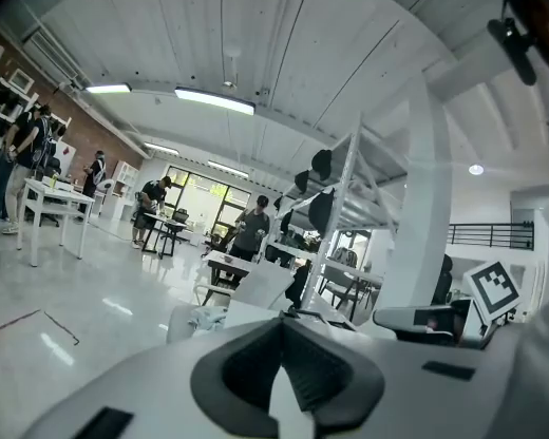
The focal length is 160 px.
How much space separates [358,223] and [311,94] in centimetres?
169.1

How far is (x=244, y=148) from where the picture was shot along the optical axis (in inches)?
140.62

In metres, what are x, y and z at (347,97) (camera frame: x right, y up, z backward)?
(0.852, 1.478, -1.589)

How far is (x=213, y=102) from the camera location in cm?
186.5

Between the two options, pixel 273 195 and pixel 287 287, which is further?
pixel 273 195

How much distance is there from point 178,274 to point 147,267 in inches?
20.11

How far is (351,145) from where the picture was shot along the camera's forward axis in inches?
33.74

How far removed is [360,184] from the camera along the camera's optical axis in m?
0.82

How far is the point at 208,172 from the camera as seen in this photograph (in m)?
4.23

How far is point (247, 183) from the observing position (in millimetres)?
4372

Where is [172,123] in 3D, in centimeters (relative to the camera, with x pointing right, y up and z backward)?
(-233.0, 226.4, -311.4)

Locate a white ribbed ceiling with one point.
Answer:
(287, 43)

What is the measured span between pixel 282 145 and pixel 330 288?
272.1 cm

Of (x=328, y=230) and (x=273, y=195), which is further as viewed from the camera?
(x=273, y=195)

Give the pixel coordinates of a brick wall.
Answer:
[5,61]

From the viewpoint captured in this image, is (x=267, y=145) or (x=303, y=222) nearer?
(x=303, y=222)

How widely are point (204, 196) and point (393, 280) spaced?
4.38 m

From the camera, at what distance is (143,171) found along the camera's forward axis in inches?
160.06

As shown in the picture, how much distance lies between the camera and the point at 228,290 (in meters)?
1.06
